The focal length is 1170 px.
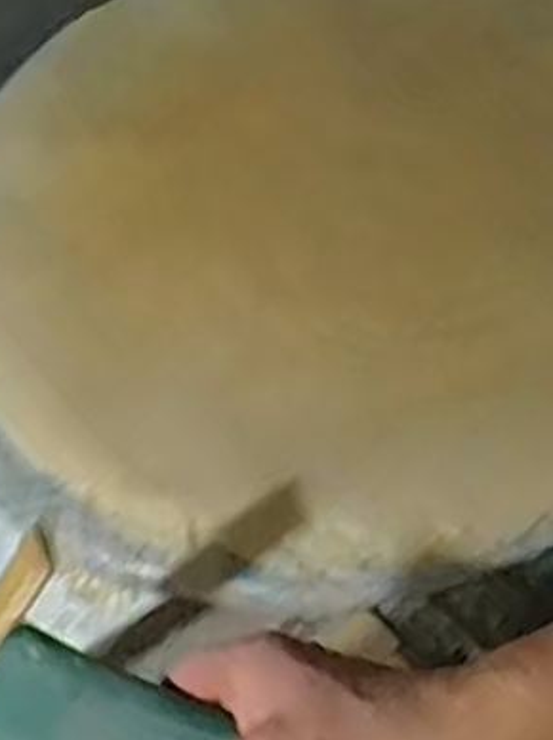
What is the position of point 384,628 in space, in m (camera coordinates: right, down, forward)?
(0.067, 0.156, 0.729)

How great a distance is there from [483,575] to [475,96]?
403 millimetres

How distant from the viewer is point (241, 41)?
41.21 inches

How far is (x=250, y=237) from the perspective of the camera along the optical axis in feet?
2.87

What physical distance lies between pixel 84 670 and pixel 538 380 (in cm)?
42.0

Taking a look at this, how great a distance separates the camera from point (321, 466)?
74.9 centimetres

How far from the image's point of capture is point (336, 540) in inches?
28.31

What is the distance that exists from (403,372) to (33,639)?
0.37 meters

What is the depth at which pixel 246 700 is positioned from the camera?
0.44 m

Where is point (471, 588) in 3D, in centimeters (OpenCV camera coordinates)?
(12.0, 13.2, 72.0)

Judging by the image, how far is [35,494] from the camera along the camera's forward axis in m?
0.79

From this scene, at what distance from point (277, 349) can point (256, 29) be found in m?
0.37

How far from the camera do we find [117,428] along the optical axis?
2.621 feet

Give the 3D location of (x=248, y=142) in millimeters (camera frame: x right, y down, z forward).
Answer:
(-22, -180, 913)

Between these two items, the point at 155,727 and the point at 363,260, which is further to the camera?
the point at 363,260

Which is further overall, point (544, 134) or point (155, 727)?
point (544, 134)

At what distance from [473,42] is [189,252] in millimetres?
301

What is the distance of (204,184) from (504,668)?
1.843ft

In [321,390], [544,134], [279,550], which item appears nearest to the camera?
[279,550]

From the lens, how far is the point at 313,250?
34.28 inches

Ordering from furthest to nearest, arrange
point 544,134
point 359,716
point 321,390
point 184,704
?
point 544,134
point 321,390
point 184,704
point 359,716

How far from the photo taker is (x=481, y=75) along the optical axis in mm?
927

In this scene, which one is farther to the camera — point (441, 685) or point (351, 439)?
point (351, 439)
